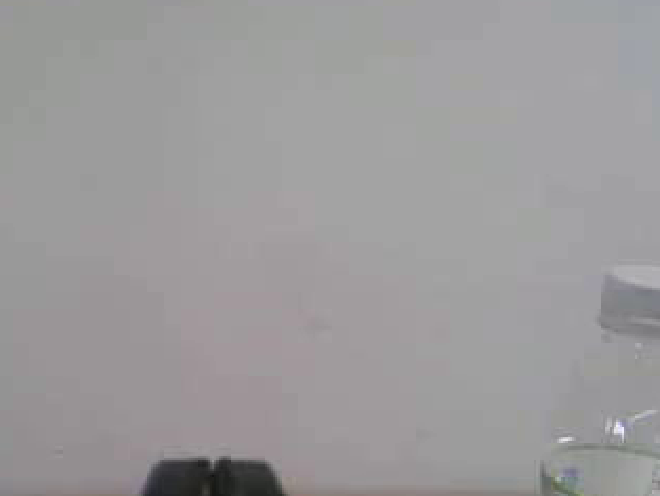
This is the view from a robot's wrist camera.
Q: is pixel 253,95 closer than 15 inches to the camera
Yes or no?
A: No.
Q: Depth to pixel 282,455, please.
A: It's roughly 27.0 inches from the lens.
Q: What is the depth value of pixel 442,358?
A: 26.9 inches from the camera.
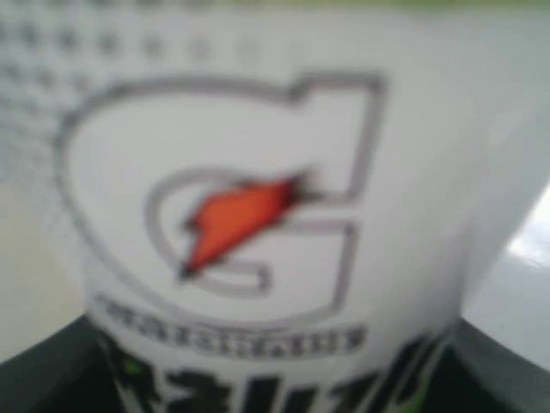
Q: is pixel 55,303 closer than 10 inches to the camera
Yes or no?
A: Yes.
Q: Depth to pixel 15,264, please.
A: It's roughly 8.9 inches from the lens.
Q: What is the depth value of pixel 13,268?
A: 8.8 inches from the camera.
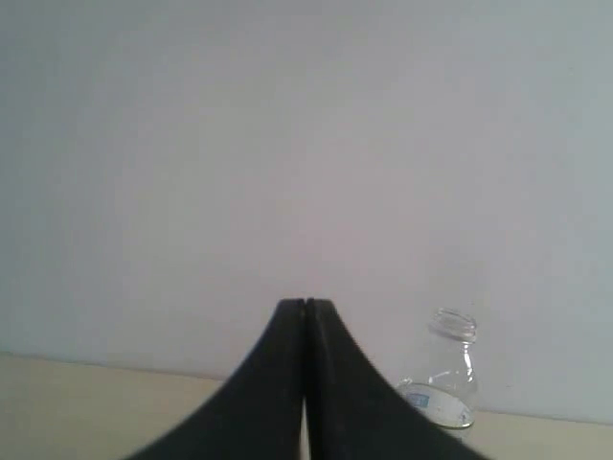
Q: is pixel 491,216 closer than 18 inches to the camera
Yes or no?
A: No.
Q: Depth to pixel 71,266, please.
A: It's roughly 23.2 inches from the lens.
Q: What is the depth value of pixel 268,179?
A: 22.9 inches from the camera.
